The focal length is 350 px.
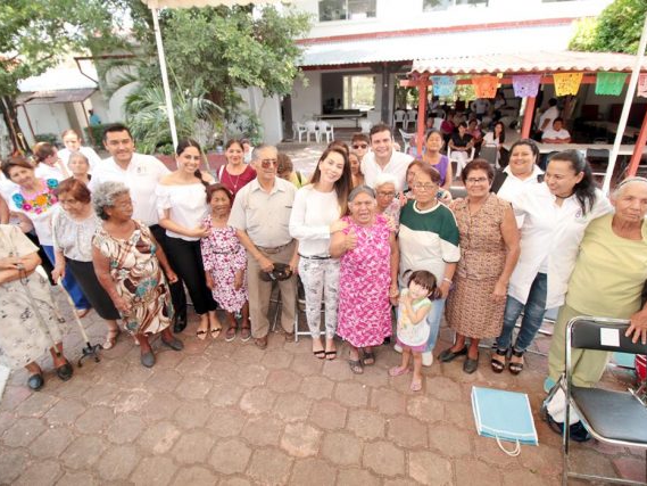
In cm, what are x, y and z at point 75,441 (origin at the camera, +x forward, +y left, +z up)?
(250, 177, -142)

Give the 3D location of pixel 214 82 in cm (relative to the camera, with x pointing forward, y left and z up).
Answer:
(927, 289, 424)

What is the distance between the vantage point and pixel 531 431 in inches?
94.6

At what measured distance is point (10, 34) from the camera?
33.5 feet

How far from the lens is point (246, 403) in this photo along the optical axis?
2.75 m

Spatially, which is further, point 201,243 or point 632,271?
point 201,243

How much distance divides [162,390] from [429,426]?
213 centimetres

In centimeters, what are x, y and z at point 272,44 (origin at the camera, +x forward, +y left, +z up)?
(984, 144, 556)

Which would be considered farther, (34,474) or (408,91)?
(408,91)

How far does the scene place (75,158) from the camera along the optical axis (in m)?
3.64

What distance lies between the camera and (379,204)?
2715 mm

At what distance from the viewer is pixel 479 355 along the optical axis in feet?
10.4

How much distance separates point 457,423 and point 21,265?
136 inches

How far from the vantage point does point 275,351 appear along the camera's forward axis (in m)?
3.32

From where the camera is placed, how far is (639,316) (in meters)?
2.11

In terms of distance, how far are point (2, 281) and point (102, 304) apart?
2.81ft

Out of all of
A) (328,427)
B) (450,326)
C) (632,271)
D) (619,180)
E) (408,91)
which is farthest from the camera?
(408,91)

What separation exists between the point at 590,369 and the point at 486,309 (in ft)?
2.41

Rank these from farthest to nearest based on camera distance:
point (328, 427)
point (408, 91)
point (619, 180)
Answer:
1. point (408, 91)
2. point (619, 180)
3. point (328, 427)

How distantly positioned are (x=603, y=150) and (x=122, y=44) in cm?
1257

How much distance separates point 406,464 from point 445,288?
1.23m

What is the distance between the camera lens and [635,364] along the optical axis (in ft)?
9.24
